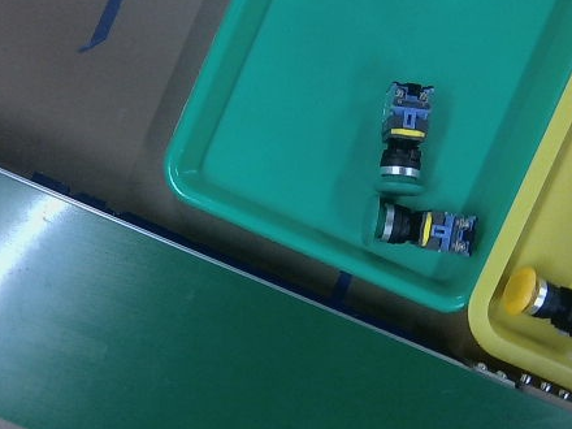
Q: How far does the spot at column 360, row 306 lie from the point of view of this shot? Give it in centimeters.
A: Approx. 46.5 centimeters
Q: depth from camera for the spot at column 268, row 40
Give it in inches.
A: Approx. 18.4 inches
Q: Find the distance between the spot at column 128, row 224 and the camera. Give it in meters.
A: Approx. 0.401 meters
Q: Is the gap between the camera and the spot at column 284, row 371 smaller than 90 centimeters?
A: Yep
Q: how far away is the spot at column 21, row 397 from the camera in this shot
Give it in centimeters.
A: Approx. 39.6 centimeters
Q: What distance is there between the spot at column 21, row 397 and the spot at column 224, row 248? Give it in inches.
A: Approx. 6.8 inches
